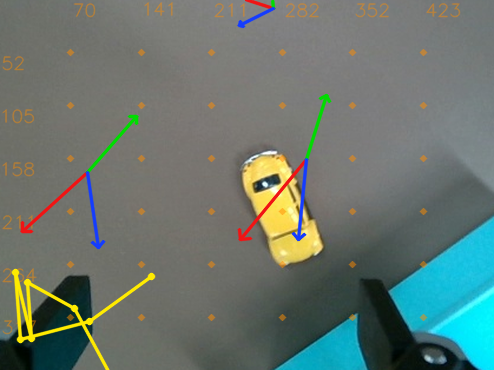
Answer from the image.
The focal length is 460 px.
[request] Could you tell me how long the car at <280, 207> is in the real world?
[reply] I make the car at <280, 207> about 10.9 centimetres.
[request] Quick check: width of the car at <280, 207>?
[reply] About 4.6 centimetres, judging by the image.
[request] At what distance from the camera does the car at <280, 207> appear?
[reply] About 40.2 centimetres.
